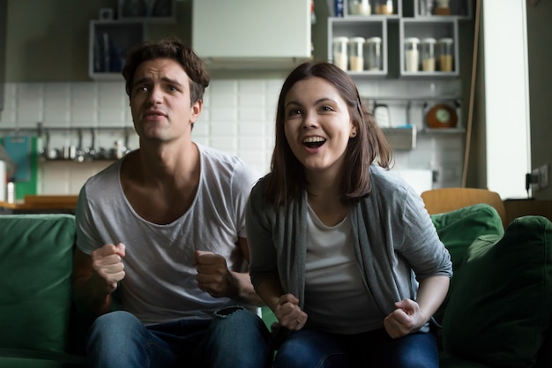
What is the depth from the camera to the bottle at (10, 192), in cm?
483.6
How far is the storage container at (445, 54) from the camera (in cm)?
488.7
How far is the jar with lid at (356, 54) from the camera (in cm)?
489.8
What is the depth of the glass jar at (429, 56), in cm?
490.2
